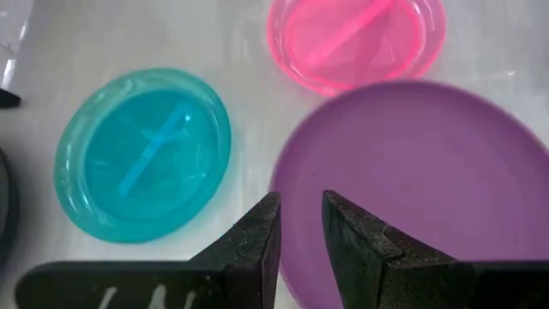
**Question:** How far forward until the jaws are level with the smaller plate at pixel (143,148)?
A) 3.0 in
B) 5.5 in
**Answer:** B)

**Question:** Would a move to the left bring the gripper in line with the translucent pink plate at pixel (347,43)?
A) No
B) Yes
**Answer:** A)

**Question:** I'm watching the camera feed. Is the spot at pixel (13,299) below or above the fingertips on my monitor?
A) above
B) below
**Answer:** B)

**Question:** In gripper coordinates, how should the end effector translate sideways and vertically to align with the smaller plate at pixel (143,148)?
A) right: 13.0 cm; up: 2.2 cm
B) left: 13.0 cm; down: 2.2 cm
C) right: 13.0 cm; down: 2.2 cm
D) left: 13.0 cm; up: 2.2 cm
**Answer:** B)

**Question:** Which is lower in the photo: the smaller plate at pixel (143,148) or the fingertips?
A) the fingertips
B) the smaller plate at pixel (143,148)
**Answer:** A)

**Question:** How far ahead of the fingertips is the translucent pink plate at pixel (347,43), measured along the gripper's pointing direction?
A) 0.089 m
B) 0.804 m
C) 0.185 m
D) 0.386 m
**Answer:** C)

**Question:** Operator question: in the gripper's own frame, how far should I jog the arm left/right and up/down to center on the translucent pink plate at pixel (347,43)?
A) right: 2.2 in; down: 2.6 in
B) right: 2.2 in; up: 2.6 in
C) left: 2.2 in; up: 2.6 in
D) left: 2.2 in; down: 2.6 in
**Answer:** B)

